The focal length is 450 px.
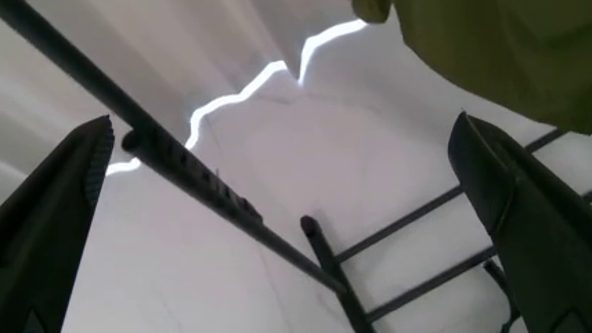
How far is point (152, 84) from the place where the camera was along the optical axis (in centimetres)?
125.4

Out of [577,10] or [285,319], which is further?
[285,319]

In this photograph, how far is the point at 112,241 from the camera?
4.372 feet

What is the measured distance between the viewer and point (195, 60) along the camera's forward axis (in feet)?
4.12

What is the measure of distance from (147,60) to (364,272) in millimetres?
789

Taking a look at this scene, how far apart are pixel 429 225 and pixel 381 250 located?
11.9cm

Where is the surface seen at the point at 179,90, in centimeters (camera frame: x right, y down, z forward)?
(-35.7, -23.1, 133.0)

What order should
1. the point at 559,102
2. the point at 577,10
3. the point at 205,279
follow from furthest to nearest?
the point at 205,279
the point at 559,102
the point at 577,10

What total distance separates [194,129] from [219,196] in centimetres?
91.5

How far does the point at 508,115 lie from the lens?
1.08 metres

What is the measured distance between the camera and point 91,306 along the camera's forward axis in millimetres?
1254

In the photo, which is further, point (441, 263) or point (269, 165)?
point (269, 165)

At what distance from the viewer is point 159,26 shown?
1.12 meters

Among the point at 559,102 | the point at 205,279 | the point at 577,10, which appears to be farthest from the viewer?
the point at 205,279

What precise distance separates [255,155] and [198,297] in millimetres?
417

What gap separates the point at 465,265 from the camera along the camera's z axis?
0.98m

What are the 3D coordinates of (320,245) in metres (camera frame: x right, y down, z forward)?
(0.054, 0.185, 1.081)

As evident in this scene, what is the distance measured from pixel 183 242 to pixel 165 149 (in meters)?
0.86

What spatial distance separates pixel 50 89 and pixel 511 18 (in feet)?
3.45

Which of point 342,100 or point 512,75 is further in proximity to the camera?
point 342,100

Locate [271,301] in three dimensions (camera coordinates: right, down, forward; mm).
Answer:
(-60, 323, 1087)

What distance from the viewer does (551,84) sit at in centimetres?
53.4

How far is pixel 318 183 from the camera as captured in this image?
3.886ft
